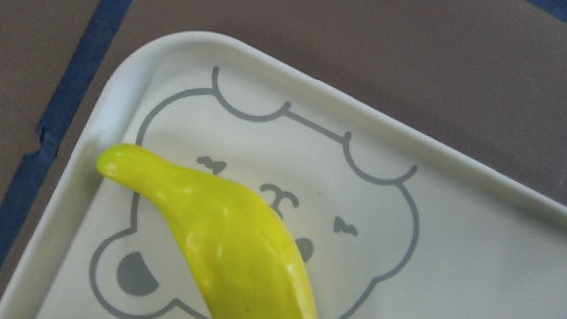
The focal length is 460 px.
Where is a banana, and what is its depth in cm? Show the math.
Location: (237, 245)
Edge pixels: (187, 259), (265, 202)
Apparent span = √((265 − 187)² + (259 − 202)²) = 97 px
Actual span ≈ 3.1 cm
Depth = focal length × actual span ÷ apparent span = 460 × 3.1 ÷ 97 = 14.7 cm
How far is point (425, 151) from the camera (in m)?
0.174
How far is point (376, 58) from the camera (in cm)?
17.6
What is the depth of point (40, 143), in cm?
16.7
